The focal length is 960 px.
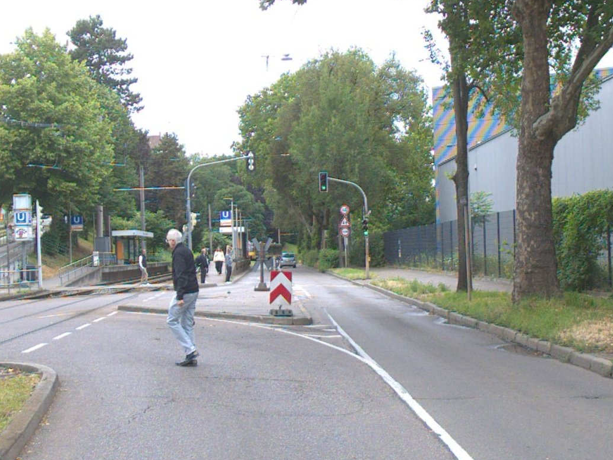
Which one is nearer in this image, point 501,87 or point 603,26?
point 603,26

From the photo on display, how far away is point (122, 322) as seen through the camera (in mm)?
21436

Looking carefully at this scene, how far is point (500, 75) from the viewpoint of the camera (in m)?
27.3

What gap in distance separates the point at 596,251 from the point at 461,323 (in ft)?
22.6

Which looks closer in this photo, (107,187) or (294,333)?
(294,333)

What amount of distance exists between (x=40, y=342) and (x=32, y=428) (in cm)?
920

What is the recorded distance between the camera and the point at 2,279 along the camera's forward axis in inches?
1829

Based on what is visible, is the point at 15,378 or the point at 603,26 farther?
the point at 603,26

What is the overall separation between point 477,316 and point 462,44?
20.5 feet

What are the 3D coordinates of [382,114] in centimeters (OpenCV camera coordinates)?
(575, -835, 7293)

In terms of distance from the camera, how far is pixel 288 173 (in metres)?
76.6

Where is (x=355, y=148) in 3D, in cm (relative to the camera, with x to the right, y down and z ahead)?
(340, -540, 6699)

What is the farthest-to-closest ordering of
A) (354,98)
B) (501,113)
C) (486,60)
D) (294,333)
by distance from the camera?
(354,98)
(501,113)
(486,60)
(294,333)

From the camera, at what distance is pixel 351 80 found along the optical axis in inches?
3079

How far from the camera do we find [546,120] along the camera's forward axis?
18.5 metres

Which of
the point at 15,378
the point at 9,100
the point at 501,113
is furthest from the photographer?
the point at 9,100

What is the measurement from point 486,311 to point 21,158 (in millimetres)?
42324

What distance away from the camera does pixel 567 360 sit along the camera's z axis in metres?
14.4

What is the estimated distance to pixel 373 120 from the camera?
2731 inches

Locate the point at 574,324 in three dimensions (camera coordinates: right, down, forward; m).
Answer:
(4.54, 1.52, 16.36)

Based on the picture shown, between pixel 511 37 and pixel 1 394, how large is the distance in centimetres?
1771

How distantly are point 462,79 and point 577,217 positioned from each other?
5044mm

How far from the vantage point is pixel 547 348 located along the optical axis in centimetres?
1583
